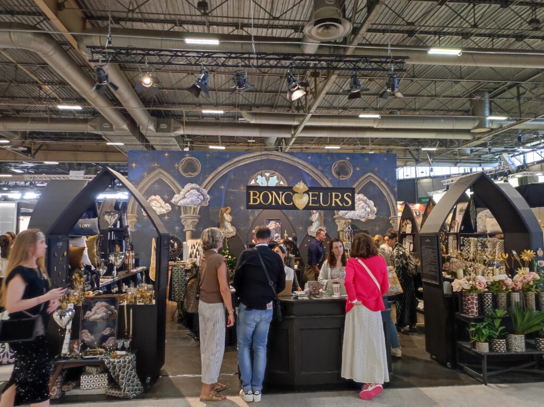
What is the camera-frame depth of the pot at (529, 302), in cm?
480.0
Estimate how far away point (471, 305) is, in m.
4.531
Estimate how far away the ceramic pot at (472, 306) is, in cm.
458.7
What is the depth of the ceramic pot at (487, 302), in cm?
469.3
